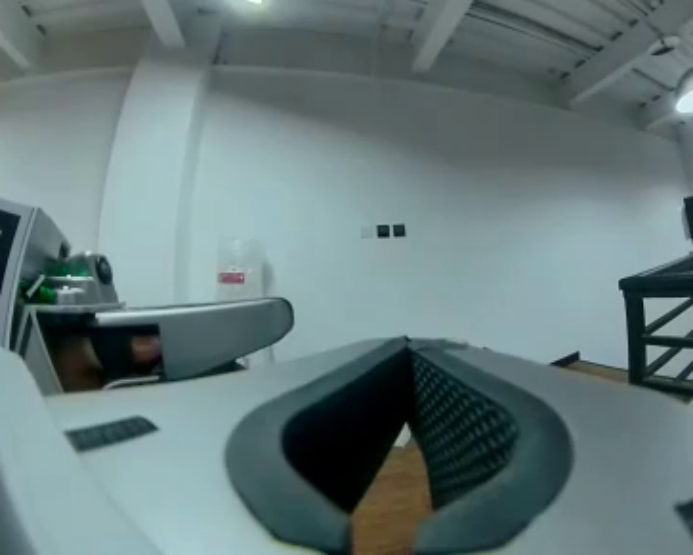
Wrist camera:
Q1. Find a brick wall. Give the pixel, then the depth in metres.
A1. I don't see the brick wall anywhere in the frame.

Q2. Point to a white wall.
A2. column 426, row 191

